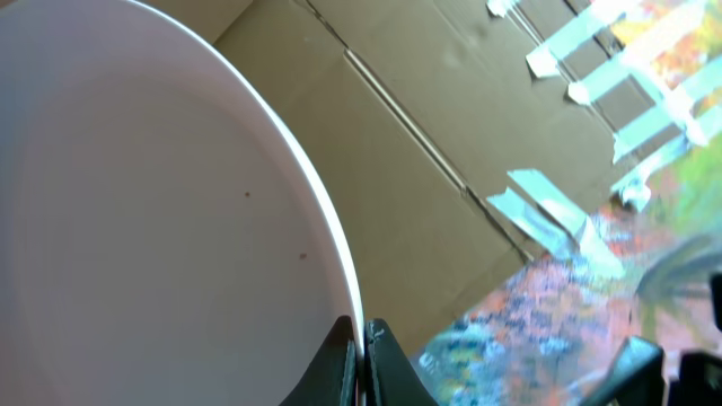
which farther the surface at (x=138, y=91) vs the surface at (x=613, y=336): The surface at (x=613, y=336)
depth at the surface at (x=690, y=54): 70.0 centimetres
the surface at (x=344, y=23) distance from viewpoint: 73.1 centimetres
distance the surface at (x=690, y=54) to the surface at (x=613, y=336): 58.5 centimetres
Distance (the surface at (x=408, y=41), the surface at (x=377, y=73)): 8.9 centimetres
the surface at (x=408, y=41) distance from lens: 72.8 centimetres
